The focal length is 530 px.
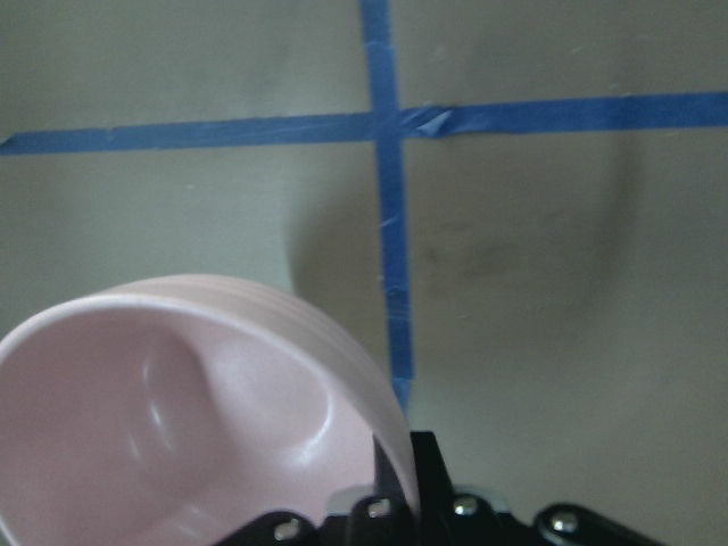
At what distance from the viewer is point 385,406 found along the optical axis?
13.2 centimetres

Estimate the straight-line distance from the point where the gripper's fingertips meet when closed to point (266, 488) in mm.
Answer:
48

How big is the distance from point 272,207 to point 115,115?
75 millimetres

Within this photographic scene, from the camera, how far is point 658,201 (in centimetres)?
16.4

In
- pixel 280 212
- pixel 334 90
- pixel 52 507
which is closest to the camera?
pixel 52 507

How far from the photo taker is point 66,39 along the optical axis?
8.14 inches

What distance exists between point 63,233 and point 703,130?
10.05 inches

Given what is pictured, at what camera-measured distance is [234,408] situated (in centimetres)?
17.4

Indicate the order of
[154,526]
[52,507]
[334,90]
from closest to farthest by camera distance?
1. [52,507]
2. [154,526]
3. [334,90]

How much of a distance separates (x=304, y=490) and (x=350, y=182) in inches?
4.21

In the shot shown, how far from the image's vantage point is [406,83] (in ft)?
0.572

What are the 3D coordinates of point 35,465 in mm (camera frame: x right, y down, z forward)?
(-87, 50, 138)

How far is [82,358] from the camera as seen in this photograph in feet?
0.492

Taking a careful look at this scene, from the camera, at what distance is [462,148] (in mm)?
177

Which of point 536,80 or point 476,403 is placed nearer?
point 536,80

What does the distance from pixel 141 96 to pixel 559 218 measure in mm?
163

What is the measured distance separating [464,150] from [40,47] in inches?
6.90

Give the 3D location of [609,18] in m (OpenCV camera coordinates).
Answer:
(0.070, -0.074, 0.151)

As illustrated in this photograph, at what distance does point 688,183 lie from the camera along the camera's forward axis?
0.525 ft

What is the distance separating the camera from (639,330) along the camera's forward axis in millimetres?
180

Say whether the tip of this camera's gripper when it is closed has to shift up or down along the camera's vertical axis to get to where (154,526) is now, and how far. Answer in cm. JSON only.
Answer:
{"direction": "down", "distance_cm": 1.9}

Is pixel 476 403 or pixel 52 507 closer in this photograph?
pixel 52 507

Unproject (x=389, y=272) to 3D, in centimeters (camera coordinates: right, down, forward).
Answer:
(0.9, -0.1, 20.1)

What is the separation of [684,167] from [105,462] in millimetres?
194

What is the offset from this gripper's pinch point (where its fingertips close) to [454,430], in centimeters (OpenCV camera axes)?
(2.4, 0.6, 5.7)

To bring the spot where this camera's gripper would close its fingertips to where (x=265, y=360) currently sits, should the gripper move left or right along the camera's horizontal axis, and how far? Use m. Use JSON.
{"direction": "left", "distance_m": 0.044}
